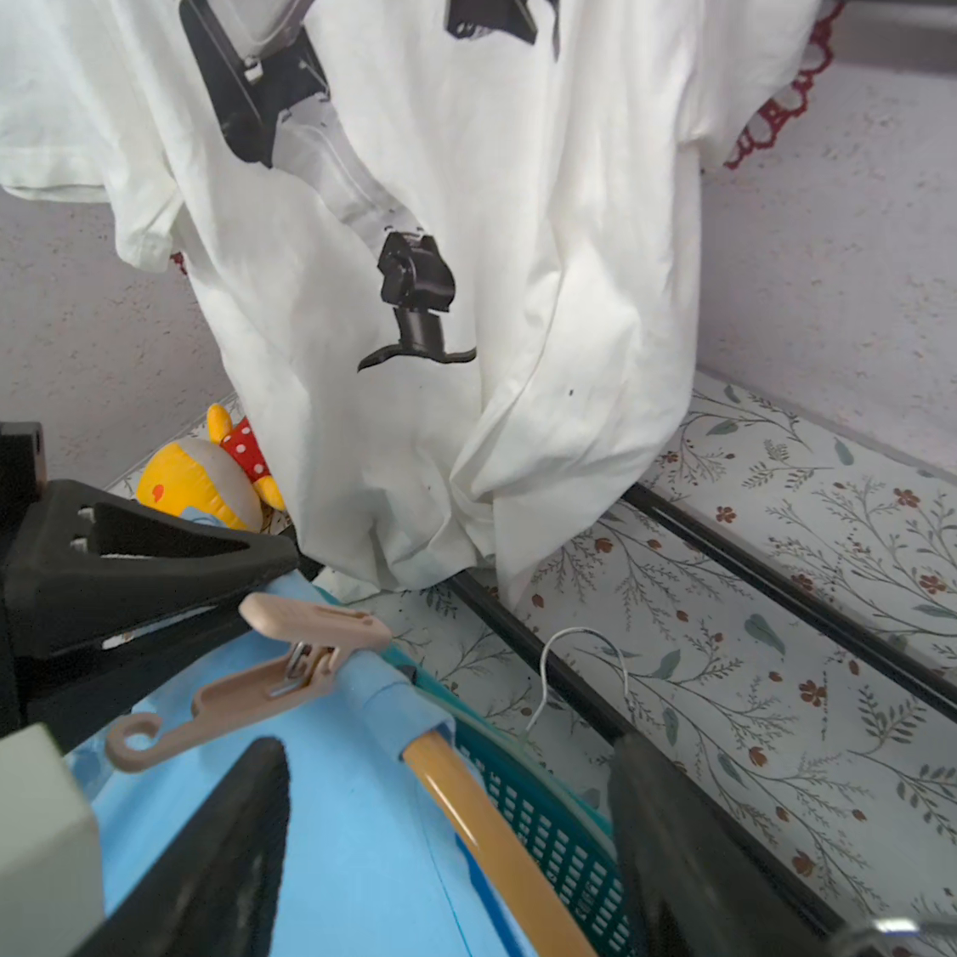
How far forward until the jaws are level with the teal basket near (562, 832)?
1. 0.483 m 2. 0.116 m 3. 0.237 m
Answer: 2
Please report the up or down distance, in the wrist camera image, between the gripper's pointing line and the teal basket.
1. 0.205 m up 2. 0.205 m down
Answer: 2
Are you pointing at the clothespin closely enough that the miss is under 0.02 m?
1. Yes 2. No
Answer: 2
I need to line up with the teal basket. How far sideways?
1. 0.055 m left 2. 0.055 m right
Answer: 2
